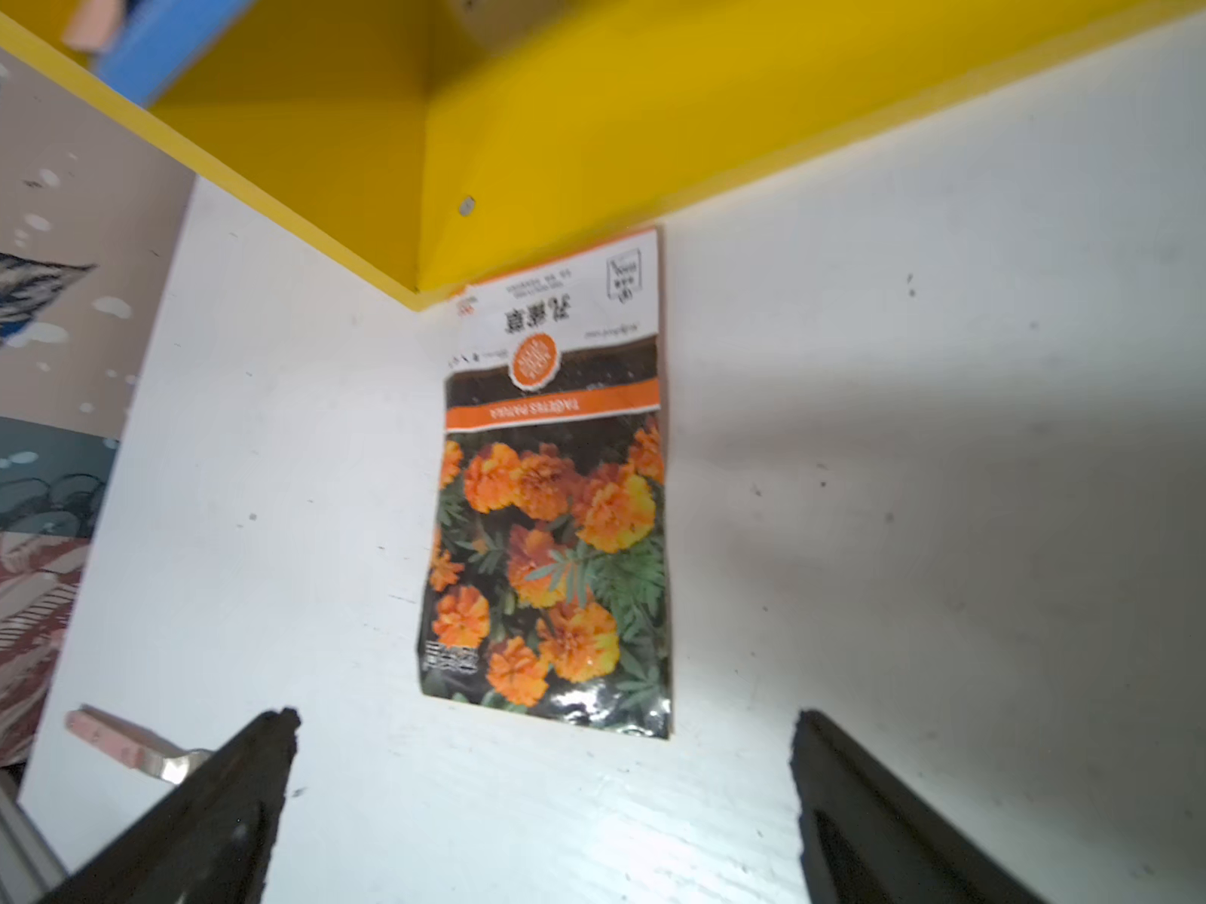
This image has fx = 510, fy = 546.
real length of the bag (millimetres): 171
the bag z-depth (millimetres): 193
